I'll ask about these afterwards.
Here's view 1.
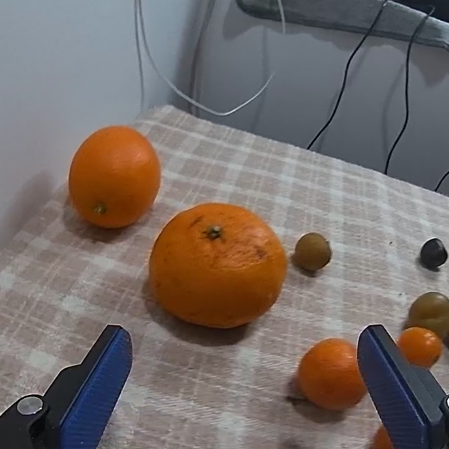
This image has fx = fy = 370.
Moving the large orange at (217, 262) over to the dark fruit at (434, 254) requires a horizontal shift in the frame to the right.
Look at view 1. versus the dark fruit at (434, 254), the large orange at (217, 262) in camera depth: closer
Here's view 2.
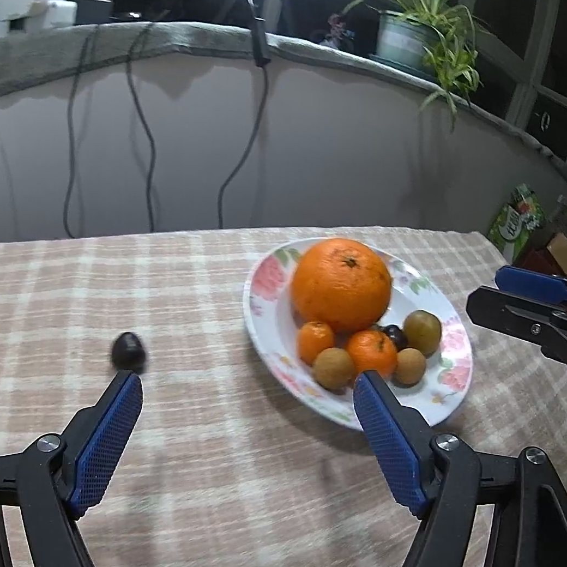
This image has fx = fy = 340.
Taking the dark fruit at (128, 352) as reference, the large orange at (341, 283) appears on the right side in the photo.
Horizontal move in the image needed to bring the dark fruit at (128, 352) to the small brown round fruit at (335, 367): right.
